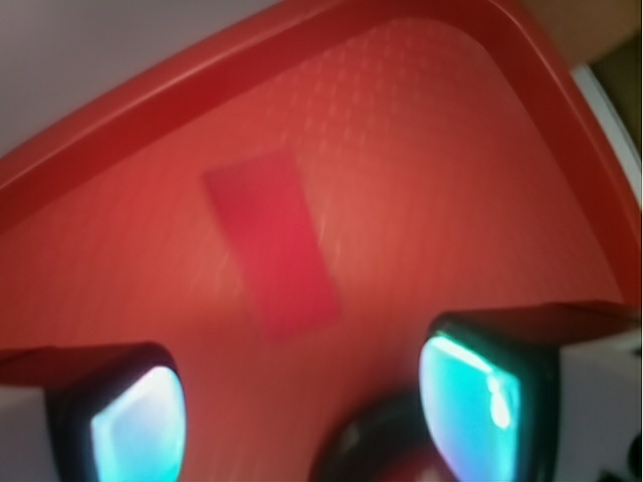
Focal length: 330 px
How far off is point <15, 306> from whoever took this picture? A rough figure will do.
=> The estimated depth of point <15, 306> from the camera is 5 inches.
How far is point <290, 75> from me, looking through this camera? A rough figure will do.
=> The scene depth at point <290, 75> is 5 inches.
Find the depth of point <404, 365>. A rough figure will do.
=> Point <404, 365> appears at a camera distance of 5 inches.
What distance separates point <430, 216> from the camera? A rough figure will do.
=> The camera sees point <430, 216> at a depth of 5 inches.
Guess how far point <539, 259> is from the lens. A rough figure will do.
=> Point <539, 259> appears at a camera distance of 5 inches.
At what distance from the camera does point <268, 20> appear? A rough figure will do.
=> Point <268, 20> sits 5 inches from the camera.
